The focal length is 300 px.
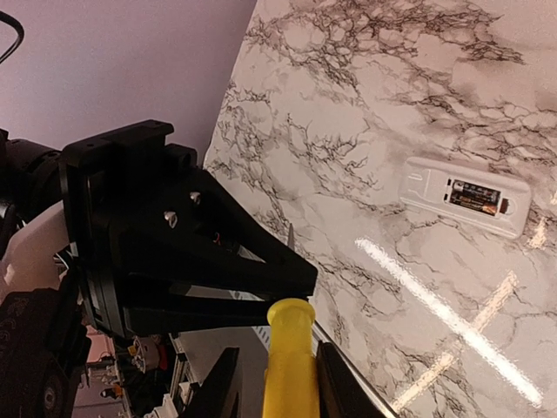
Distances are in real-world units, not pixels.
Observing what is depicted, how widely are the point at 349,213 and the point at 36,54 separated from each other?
673 millimetres

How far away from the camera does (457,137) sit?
9.68 inches

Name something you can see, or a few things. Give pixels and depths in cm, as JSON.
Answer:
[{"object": "remote control", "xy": [426, 187], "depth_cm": 25.2}, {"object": "batteries", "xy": [474, 198], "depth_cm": 21.8}, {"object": "handle", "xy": [289, 366], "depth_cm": 8.2}]

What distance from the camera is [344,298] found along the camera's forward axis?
35.5 centimetres

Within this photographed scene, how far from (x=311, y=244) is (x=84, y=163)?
0.343 metres

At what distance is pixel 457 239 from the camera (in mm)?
245

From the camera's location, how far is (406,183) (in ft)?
0.895

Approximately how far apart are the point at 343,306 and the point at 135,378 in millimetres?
3131

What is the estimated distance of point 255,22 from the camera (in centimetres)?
54.8

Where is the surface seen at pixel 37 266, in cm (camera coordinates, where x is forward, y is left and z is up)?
(8.6, 8.6, -2.2)

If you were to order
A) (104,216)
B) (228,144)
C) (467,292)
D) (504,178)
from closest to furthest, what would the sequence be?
(104,216), (504,178), (467,292), (228,144)

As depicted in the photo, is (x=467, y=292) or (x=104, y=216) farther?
(x=467, y=292)

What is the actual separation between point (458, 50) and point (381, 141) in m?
0.136

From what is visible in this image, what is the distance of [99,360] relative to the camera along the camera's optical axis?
9.106 ft

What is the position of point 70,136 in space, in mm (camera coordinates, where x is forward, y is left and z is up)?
(573, 466, 163)

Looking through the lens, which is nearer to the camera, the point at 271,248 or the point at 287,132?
the point at 271,248

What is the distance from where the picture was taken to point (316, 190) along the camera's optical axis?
0.402 m

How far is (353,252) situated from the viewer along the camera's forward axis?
347mm
